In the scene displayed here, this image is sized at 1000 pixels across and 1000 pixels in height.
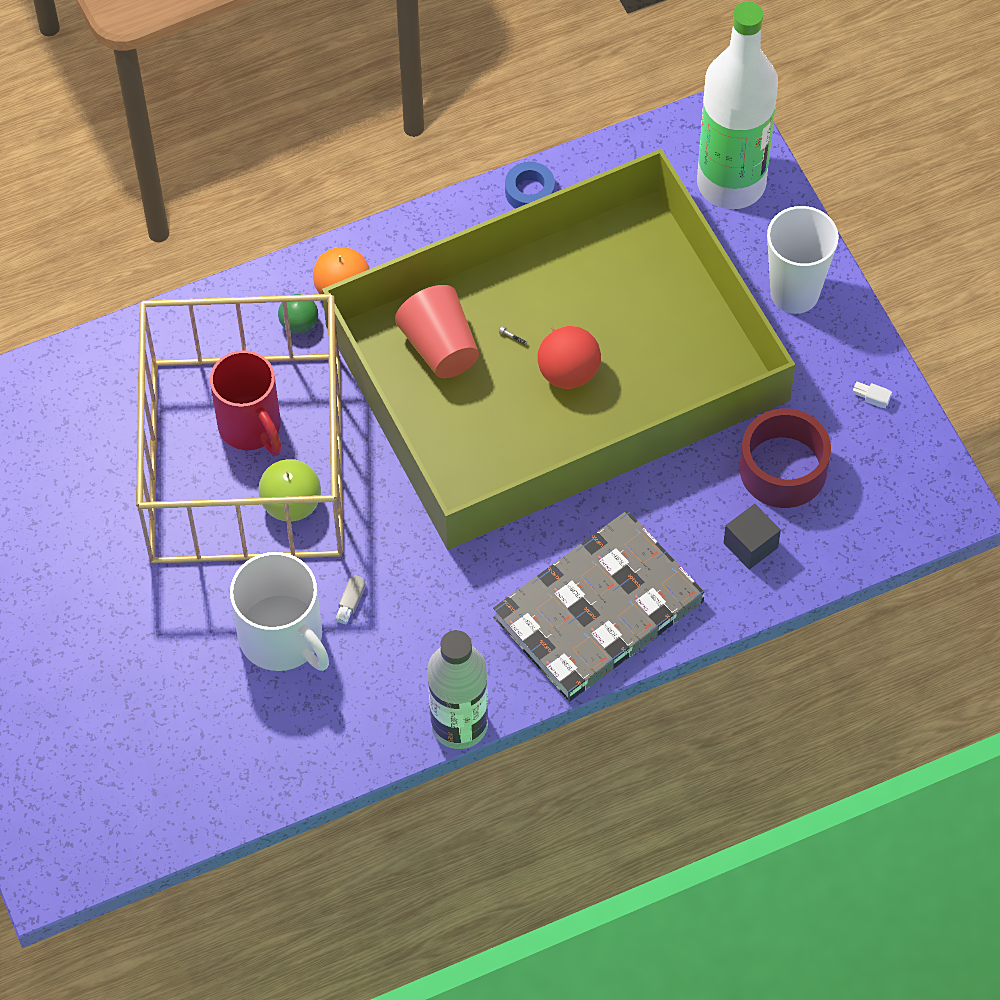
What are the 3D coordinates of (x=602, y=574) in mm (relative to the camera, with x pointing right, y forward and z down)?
(104, 3262, 76)

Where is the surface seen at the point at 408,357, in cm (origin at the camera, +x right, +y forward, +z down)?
(-9.7, 340.7, -15.1)

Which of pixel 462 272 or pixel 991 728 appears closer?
pixel 462 272

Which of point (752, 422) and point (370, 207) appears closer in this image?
point (752, 422)

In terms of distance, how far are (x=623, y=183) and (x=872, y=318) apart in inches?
11.97

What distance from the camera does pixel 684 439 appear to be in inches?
131.59

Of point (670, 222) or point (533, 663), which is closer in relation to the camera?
point (533, 663)

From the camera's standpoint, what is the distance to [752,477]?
129.89 inches

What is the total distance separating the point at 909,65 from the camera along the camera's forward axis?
4.436m

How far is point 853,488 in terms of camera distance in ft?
10.933

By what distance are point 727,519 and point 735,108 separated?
426mm

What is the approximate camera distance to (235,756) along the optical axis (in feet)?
10.481

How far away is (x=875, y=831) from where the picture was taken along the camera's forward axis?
9.786 ft

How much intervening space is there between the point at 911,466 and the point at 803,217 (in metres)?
0.285

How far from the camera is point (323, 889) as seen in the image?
3.870 metres

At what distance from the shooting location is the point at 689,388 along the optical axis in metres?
3.387

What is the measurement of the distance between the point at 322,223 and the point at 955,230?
84.9 centimetres

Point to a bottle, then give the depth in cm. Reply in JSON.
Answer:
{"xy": [458, 692], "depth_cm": 308.2}
